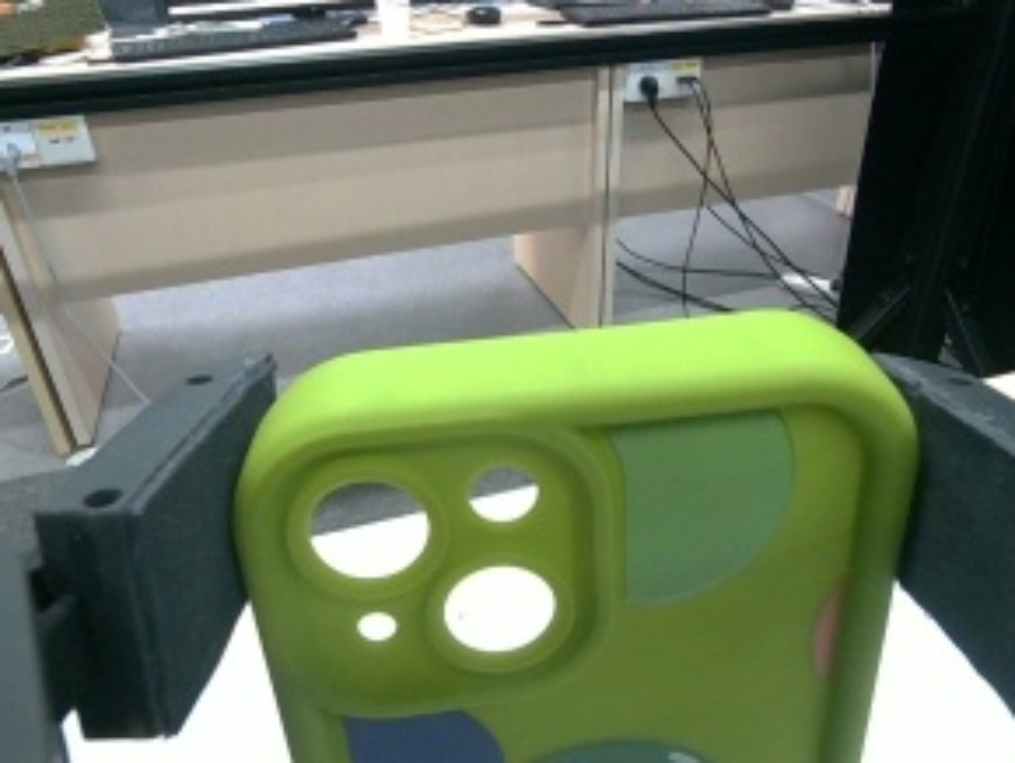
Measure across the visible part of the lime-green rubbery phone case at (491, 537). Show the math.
Actual size ≈ 7.5 cm
Edges: (239, 537), (901, 537)
Size in the image = 901 − 239 = 662 px
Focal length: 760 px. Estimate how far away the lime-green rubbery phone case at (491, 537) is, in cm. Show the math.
Depth = focal length × actual size / size in the image = 760 × 7.5 / 662 = 8.6 cm
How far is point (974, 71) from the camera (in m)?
1.224
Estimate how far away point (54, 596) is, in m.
0.067
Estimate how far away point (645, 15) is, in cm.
156.4
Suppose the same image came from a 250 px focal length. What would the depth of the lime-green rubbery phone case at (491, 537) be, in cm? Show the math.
Depth = focal length × actual size / size in the image = 250 × 7.5 / 662 = 2.8 cm
